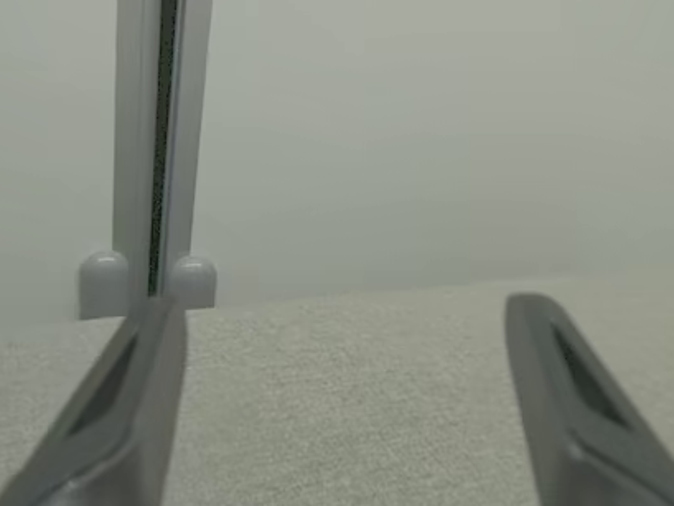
### distance from camera to pixel 422,467?
A) 522 mm
B) 271 mm
C) 73 mm
D) 140 mm
B

### Range to pixel 572,96?
A) 1180 mm
B) 1874 mm
C) 743 mm
D) 2975 mm
C

### Does pixel 23,134 fall at a range of less than 400 mm from the camera?
A) No
B) Yes
A

### Hey, which is nearer the camera, pixel 196,18 or pixel 368,159?
A) pixel 368,159
B) pixel 196,18
B

### Straight-line distance, pixel 23,134 to pixel 155,50?
A) 778 mm
B) 409 mm
C) 215 mm
D) 113 mm
D

### How far from pixel 422,467 is pixel 368,159?
A) 447 mm
B) 123 mm
C) 235 mm
A

### What is the direct line distance between pixel 572,96 and pixel 566,201?
A) 55 mm
B) 110 mm
C) 221 mm
B

